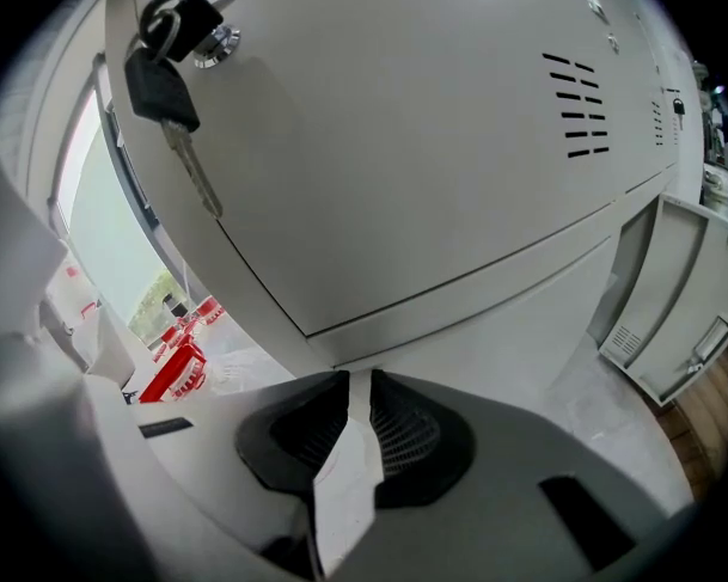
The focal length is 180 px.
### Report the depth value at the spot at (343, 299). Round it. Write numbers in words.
Nine centimetres.

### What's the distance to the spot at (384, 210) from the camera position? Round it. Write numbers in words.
Six centimetres.

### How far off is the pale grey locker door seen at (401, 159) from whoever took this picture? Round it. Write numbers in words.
Five centimetres.

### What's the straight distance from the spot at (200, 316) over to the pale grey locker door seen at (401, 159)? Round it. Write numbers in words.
Fifty-eight centimetres.

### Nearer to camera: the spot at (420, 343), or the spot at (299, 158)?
The spot at (299, 158).

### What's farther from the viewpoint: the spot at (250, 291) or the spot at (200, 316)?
The spot at (200, 316).

